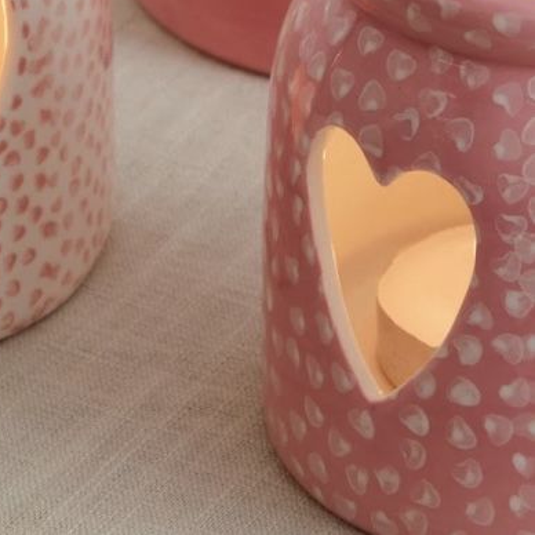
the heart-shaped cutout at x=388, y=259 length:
4 cm
